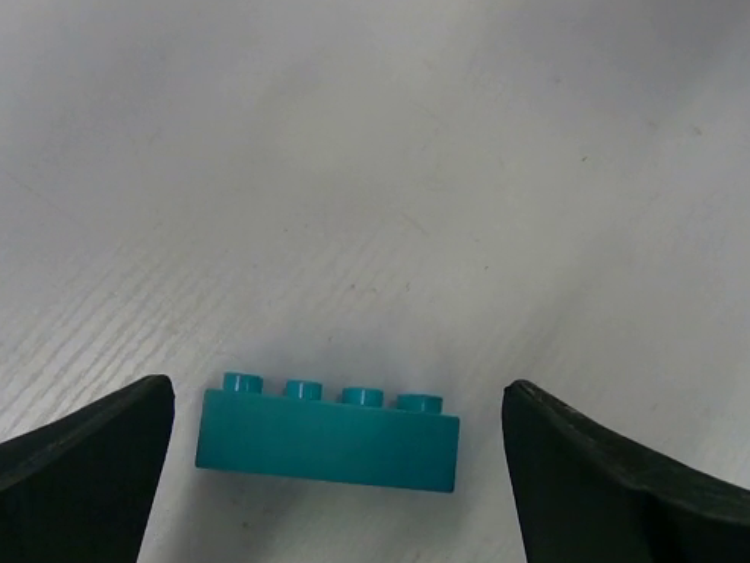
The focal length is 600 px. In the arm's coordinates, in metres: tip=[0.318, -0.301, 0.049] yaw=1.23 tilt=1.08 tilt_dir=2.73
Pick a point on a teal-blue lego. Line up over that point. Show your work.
Teal-blue lego: pixel (327, 434)
Going straight down, the gripper lands at: (329, 394)
Gap right in the picture ≈ 0.000 m
Gap up in the picture ≈ -0.011 m
Picture right, in the arm's axes = (cos(yaw), sin(yaw)) = (cos(1.23), sin(1.23)) = (0.334, 0.942)
Picture up, in the arm's axes = (-sin(yaw), cos(yaw)) = (-0.942, 0.334)
Move = gap right * picture right + gap up * picture up = 0.000 * (0.334, 0.942) + (-0.011) * (-0.942, 0.334) = (0.010, -0.004) m
New position = tip + move = (0.318, -0.301) + (0.010, -0.004) = (0.328, -0.305) m
Length of the move = sqrt(0.010^2 + (-0.004)^2) = 0.011 m
Lined up to begin with (within 0.02 m)? 0.011 < 0.02, so yes
